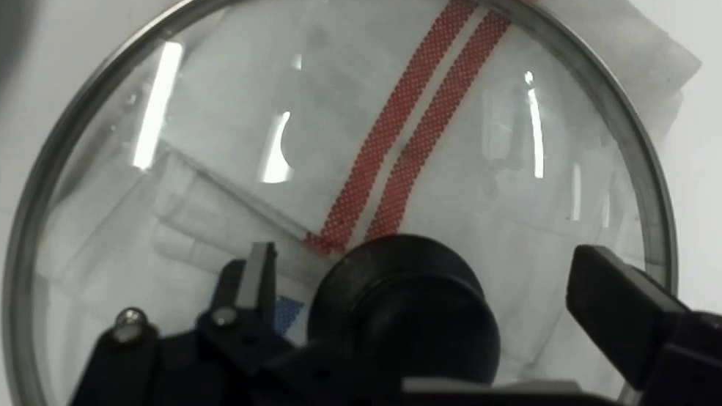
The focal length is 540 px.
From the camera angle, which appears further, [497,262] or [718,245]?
[718,245]

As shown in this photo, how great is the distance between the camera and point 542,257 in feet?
0.66

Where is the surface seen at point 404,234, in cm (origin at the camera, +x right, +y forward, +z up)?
(1.4, 18.2, -1.0)

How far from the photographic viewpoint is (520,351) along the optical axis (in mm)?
195

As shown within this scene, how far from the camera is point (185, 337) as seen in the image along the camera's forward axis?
114 millimetres

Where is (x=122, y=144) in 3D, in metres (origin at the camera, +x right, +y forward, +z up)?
(-0.083, 0.181, 0.021)

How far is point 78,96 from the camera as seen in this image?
17.4 centimetres

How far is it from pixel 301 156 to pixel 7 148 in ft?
0.35

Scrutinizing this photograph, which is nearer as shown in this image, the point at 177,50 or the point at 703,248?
the point at 177,50

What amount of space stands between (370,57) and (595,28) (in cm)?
8.6

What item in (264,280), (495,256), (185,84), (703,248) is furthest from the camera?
(703,248)

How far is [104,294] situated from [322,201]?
0.278ft

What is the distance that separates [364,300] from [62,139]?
116mm

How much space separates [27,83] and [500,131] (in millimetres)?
171

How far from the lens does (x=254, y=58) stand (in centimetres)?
17.1

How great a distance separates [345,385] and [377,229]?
93mm

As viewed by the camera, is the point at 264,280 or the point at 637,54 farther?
the point at 637,54

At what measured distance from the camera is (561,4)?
0.663 ft

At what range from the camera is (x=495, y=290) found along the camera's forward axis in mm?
195

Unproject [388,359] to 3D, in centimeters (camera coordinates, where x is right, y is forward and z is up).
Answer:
(0.7, 14.2, -4.1)

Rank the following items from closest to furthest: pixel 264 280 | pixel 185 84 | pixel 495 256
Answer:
pixel 264 280, pixel 185 84, pixel 495 256

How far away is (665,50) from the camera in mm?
204

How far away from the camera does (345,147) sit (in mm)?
178
